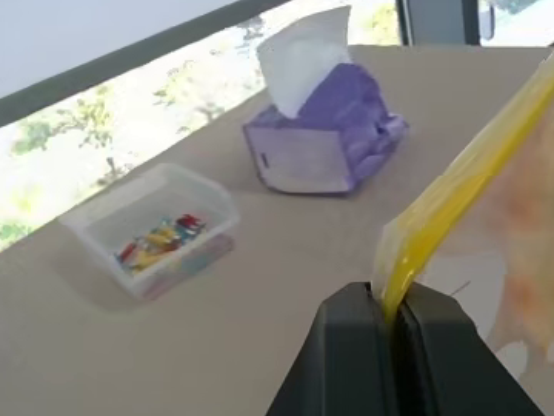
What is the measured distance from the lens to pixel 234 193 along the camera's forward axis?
1.713ft

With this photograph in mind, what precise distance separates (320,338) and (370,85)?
1.425ft

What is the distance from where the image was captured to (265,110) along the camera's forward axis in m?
0.485

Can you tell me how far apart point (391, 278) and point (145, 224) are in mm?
393

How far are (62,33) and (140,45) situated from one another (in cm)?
9.8

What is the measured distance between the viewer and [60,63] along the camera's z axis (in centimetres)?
71.9

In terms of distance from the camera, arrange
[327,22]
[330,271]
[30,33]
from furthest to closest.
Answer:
[30,33]
[327,22]
[330,271]

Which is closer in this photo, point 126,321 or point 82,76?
point 126,321

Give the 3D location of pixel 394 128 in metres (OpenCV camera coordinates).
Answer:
(0.098, -0.065, 0.507)

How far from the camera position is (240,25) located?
877mm

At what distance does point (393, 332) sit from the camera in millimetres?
83

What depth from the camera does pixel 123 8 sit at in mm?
757

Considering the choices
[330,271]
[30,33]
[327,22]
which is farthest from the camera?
[30,33]

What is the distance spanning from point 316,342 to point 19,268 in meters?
0.492

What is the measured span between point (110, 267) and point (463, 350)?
39.2 cm

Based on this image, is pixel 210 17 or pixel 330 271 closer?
pixel 330 271

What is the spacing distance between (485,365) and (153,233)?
0.402 m

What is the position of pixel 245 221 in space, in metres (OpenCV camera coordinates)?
(-0.025, 0.012, 0.481)

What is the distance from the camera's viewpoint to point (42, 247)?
53.6 cm

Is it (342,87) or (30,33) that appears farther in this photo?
(30,33)

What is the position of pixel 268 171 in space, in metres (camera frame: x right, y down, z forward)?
(-0.007, -0.028, 0.502)

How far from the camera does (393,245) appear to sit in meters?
0.090

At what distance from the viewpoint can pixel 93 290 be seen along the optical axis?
0.455 metres
